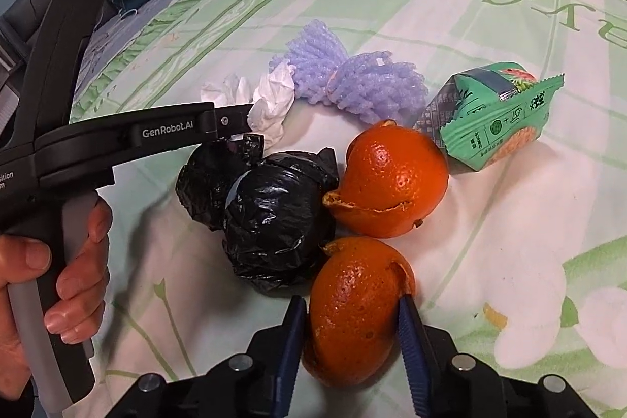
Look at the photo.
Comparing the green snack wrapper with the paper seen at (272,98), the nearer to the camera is the green snack wrapper.
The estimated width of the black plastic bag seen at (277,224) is 2.0 inches.
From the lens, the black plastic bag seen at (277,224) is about 5.1 inches away.
